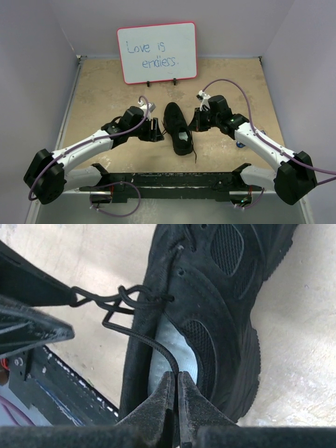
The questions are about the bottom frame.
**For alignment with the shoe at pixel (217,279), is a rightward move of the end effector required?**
Yep.

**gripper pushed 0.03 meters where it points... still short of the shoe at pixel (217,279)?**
Yep.

